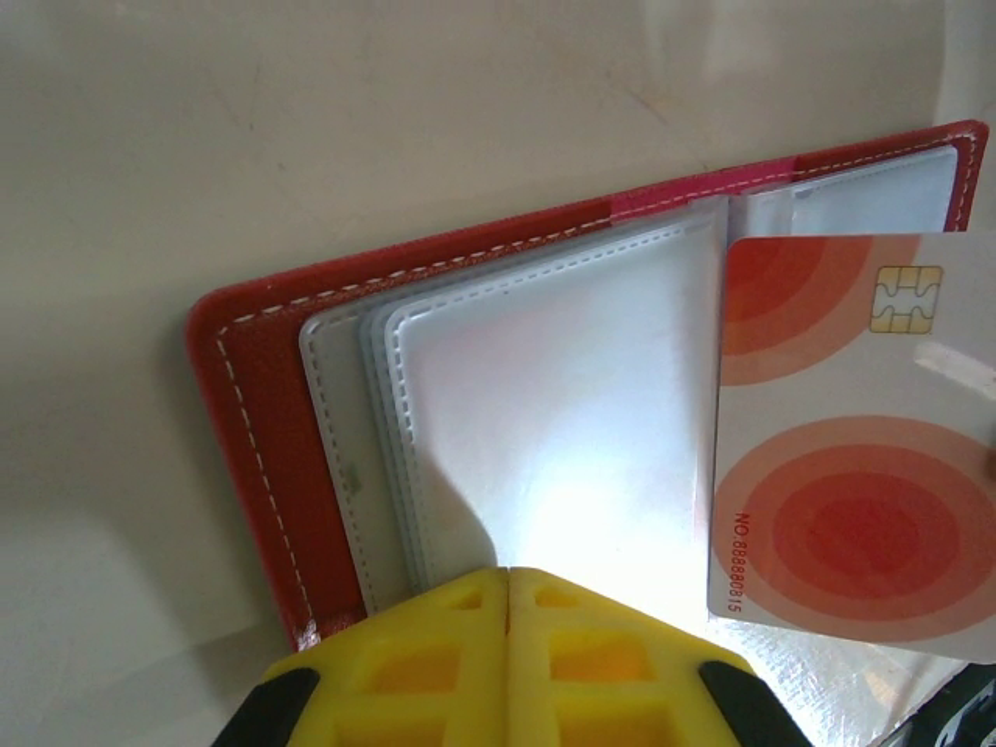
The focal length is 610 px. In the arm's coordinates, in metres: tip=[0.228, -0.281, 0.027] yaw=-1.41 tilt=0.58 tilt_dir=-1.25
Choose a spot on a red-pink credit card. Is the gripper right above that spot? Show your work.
Red-pink credit card: pixel (848, 452)
Spot straight below the gripper: (473, 562)
Error right in the picture ≈ 0.059 m
Error up in the picture ≈ 0.015 m
Picture right, in the arm's axes = (cos(yaw), sin(yaw)) = (cos(-1.41), sin(-1.41)) = (0.160, -0.987)
Picture up, in the arm's axes = (-sin(yaw), cos(yaw)) = (0.987, 0.160)
Move = error right * picture right + error up * picture up = 0.059 * (0.160, -0.987) + 0.015 * (0.987, 0.160) = (0.024, -0.056) m
New position = tip + move = (0.228, -0.281) + (0.024, -0.056) = (0.252, -0.337) m
Length of the move = sqrt(0.024^2 + (-0.056)^2) = 0.061 m
Lined up (within 0.02 m)? 0.061 >= 0.02, so no
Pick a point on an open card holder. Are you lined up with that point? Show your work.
Open card holder: pixel (257, 405)
Spot straight below the gripper: (473, 562)
Error right in the picture ≈ -0.030 m
Error up in the picture ≈ 0.037 m
Picture right, in the arm's axes = (cos(yaw), sin(yaw)) = (cos(-1.41), sin(-1.41)) = (0.160, -0.987)
Picture up, in the arm's axes = (-sin(yaw), cos(yaw)) = (0.987, 0.160)
Move = error right * picture right + error up * picture up = -0.030 * (0.160, -0.987) + 0.037 * (0.987, 0.160) = (0.032, 0.036) m
New position = tip + move = (0.228, -0.281) + (0.032, 0.036) = (0.260, -0.245) m
Length of the move = sqrt(0.032^2 + 0.036^2) = 0.048 m
Lined up (within 0.02 m)? 0.048 >= 0.02, so no
